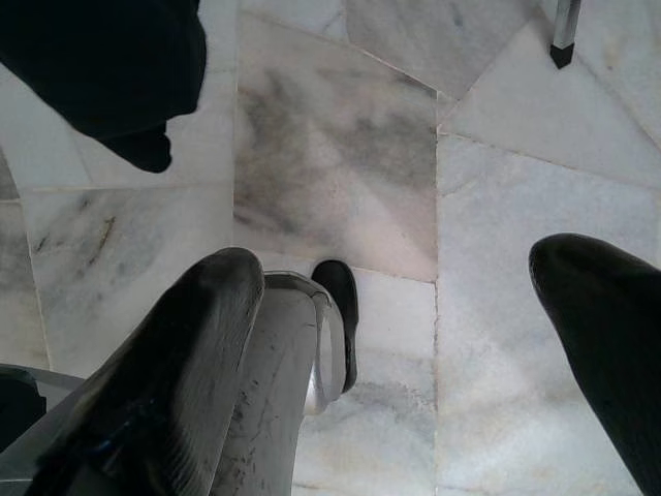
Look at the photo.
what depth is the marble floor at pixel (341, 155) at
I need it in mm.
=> 625 millimeters
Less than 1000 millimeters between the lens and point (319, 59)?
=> Yes
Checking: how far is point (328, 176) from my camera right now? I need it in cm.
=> 62.5 centimeters
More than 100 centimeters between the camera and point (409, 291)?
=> No
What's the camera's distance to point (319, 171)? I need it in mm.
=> 627 millimeters
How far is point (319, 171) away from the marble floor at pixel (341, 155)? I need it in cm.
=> 4.0 centimeters
